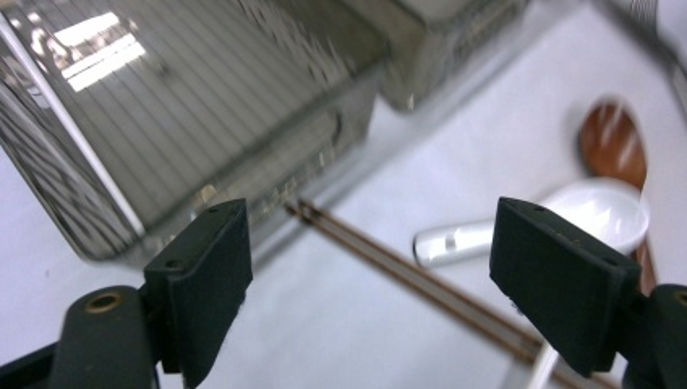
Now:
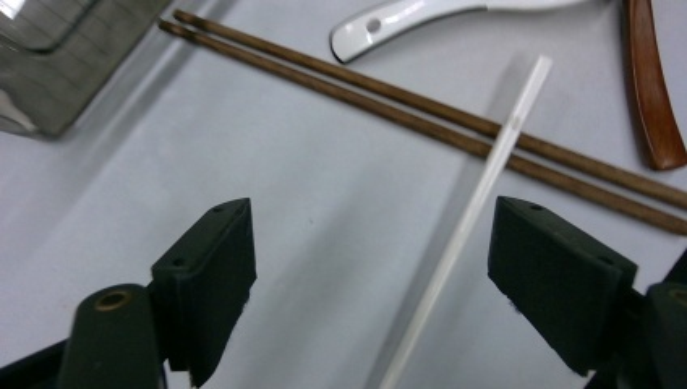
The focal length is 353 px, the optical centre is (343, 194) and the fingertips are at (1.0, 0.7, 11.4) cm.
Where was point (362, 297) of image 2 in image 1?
out of view
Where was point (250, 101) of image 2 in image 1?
[342, 281]
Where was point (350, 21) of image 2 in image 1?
[432, 235]
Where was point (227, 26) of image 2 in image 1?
[337, 216]
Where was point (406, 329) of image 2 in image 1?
out of view
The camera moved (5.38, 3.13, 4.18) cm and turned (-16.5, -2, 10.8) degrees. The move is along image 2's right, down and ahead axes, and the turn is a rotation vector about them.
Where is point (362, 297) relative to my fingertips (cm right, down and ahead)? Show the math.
Match in image 1: out of view, so can't triangulate
Depth by eye ≈ 15.3 cm
Right of the camera = (x - centre x) · depth / focal length = (362 - 343) · 15.3 / 353 = 0.8 cm
Down from the camera = (y - centre y) · depth / focal length = (297 - 194) · 15.3 / 353 = 4.5 cm
From the fingertips = (right, down, depth) - fingertips = (0.8, 4.5, 15.3) - (1.0, 0.7, 11.4) = (-0.2, 3.8, 3.9) cm
Between the fingers? no
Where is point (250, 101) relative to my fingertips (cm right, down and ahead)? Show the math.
Match in image 1: (342, 281)
Lens distortion: small
With the camera's turn undone = (342, 281) rotated by (16.5, 2, -10.8) degrees = (361, 176)
Disparity in x = 361 - 250 = 111 px
Pixels from centre = 361 - 343 = 18 px
Depth = (focal length · move right - pixels from centre · move ahead) / disparity = (353 · 5.38 - 18 · 4.18) / 111 = (1899.14 - 75.24) / 111 = 1823.9 / 111 = 16.4 cm
Right of the camera = (x - centre x) · depth / focal length = (250 - 343) · 16.4 / 353 = -4.3 cm
Down from the camera = (y - centre y) · depth / focal length = (101 - 194) · 16.4 / 353 = -4.3 cm
From the fingertips = (right, down, depth) - fingertips = (-4.3, -4.3, 16.4) - (1.0, 0.7, 11.4) = (-5.3, -5.0, 5.0) cm
Between the fingers? no
